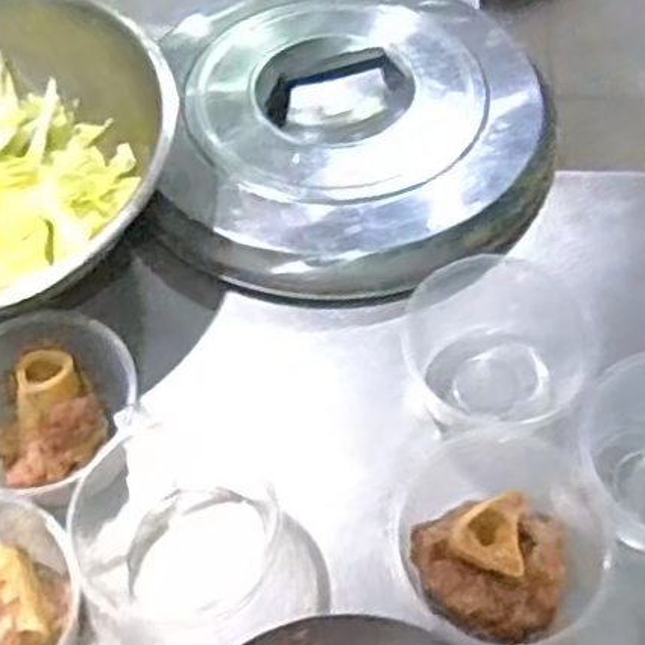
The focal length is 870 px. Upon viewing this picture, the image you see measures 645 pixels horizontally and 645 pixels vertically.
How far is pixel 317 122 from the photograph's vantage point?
82.4cm

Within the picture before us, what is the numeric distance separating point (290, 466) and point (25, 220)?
31.8 centimetres

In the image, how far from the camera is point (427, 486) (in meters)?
0.693

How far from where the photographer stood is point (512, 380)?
72.7 cm

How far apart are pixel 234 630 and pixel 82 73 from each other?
1.654 feet

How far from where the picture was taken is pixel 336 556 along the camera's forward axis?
66.9 centimetres

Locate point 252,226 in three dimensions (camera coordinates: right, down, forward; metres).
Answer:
(-0.062, -0.085, 0.775)

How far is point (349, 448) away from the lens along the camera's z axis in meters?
0.710

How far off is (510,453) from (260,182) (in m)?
0.327

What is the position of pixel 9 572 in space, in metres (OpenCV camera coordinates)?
(-0.222, 0.178, 0.634)

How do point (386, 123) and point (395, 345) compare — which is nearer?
point (395, 345)

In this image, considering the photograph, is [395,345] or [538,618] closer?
[538,618]

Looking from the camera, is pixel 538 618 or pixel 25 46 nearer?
pixel 538 618

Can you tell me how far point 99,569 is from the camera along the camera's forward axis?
2.215ft

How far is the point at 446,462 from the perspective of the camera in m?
0.700

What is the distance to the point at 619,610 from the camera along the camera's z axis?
2.085 ft

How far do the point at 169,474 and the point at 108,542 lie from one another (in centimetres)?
6.9

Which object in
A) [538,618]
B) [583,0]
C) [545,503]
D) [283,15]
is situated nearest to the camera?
[538,618]

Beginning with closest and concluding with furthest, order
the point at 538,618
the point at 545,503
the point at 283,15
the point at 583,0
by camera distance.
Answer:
1. the point at 538,618
2. the point at 545,503
3. the point at 283,15
4. the point at 583,0

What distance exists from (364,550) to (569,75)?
6.023 feet

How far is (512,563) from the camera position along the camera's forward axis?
609mm

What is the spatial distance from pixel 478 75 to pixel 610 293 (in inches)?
10.23

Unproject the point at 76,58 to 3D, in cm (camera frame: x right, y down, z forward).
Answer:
(-22.4, -24.0, 79.0)
